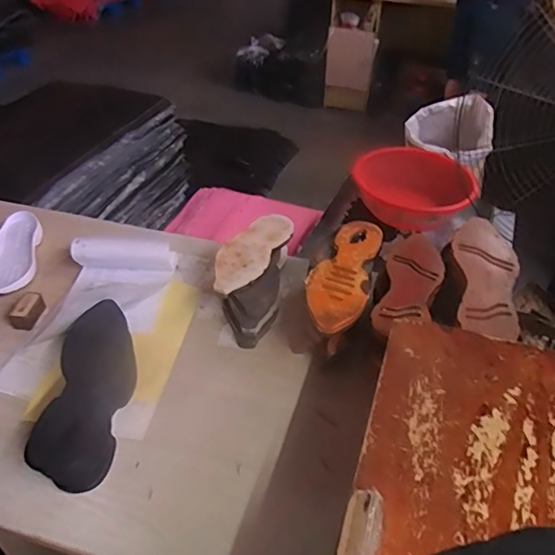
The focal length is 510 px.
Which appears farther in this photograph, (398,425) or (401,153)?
(401,153)

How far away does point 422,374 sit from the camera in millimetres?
644

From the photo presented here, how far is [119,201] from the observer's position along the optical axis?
5.781ft

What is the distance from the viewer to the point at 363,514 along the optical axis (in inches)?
19.32

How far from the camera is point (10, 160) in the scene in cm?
163.0

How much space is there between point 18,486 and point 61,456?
97mm

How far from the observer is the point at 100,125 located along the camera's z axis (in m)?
1.75

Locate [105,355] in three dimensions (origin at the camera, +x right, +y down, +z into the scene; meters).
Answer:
(-0.257, 0.116, 0.768)

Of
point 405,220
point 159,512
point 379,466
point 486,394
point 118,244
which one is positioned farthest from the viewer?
point 405,220

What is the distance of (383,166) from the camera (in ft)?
5.53

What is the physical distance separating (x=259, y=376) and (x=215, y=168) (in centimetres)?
156.5

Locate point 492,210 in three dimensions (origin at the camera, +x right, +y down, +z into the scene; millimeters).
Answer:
(740, -232, 1772)

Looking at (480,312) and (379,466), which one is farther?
(480,312)

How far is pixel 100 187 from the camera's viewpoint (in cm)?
164.5

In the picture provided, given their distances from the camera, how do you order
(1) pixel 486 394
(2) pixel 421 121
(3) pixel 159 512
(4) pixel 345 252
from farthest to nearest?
1. (2) pixel 421 121
2. (4) pixel 345 252
3. (3) pixel 159 512
4. (1) pixel 486 394

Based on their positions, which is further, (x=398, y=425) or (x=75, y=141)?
(x=75, y=141)

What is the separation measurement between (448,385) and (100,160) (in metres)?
1.35

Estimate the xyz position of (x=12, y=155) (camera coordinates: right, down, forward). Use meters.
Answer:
(-0.840, -0.387, 1.632)

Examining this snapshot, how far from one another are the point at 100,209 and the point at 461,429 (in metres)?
1.40

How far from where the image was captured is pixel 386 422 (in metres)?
0.59

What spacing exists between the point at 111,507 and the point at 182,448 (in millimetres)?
125

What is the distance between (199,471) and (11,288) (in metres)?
0.54

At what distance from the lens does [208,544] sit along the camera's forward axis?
673mm
